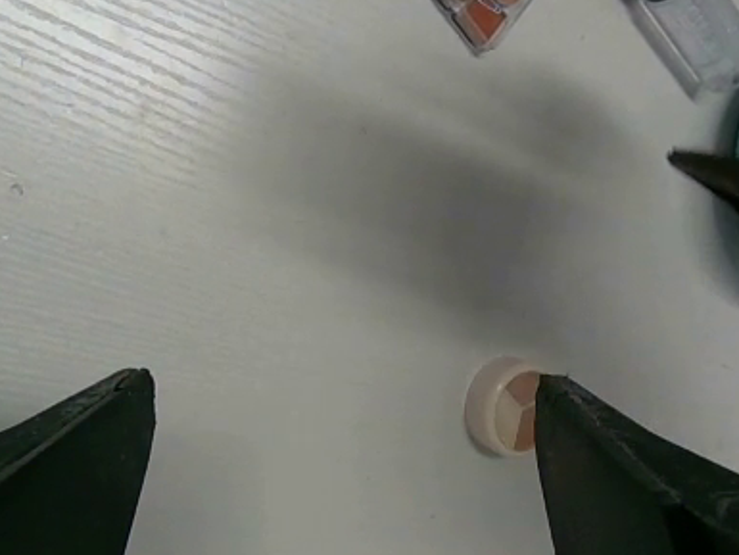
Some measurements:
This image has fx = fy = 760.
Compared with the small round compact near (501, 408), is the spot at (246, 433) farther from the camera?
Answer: no
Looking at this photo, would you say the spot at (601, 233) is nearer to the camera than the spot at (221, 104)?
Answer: no
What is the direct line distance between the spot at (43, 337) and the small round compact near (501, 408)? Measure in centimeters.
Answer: 21.1 centimeters
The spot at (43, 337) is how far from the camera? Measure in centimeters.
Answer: 27.1 centimeters
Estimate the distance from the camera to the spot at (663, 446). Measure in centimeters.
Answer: 10.2 centimeters
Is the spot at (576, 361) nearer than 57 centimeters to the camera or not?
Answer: yes
